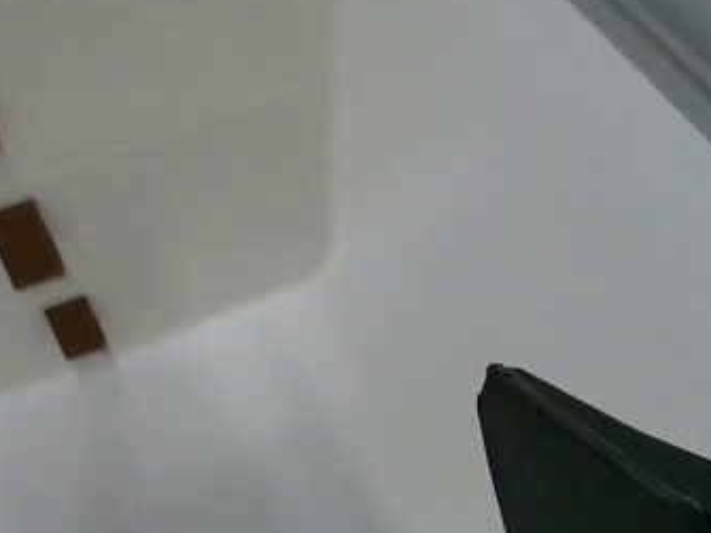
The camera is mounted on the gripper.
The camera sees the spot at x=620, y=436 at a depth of 4.4 in.
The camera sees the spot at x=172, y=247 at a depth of 14.0 in.
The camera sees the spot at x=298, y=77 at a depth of 12.0 in.
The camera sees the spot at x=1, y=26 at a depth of 8.9 in.
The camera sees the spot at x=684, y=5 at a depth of 20.2 in.
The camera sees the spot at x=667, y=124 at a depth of 18.9 in.
